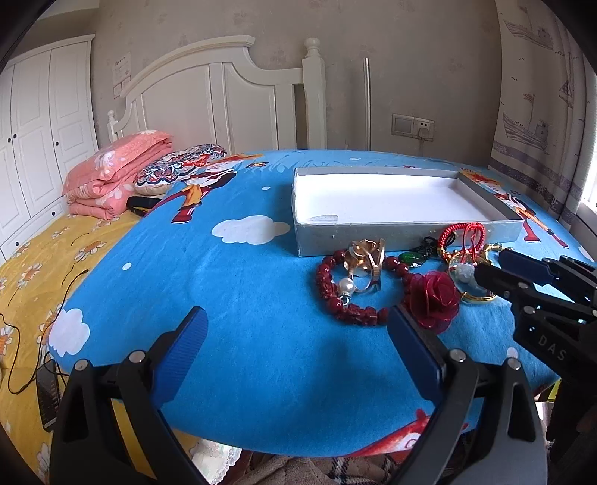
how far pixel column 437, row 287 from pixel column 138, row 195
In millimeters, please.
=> It's about 888 mm.
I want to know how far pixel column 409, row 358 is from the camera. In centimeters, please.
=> Maybe 8.1 cm.
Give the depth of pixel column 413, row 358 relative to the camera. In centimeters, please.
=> Close to 7.7 cm.
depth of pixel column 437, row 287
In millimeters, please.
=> Approximately 134 mm.
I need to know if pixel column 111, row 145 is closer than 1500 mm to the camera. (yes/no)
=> yes
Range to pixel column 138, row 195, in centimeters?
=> About 67.5 cm.
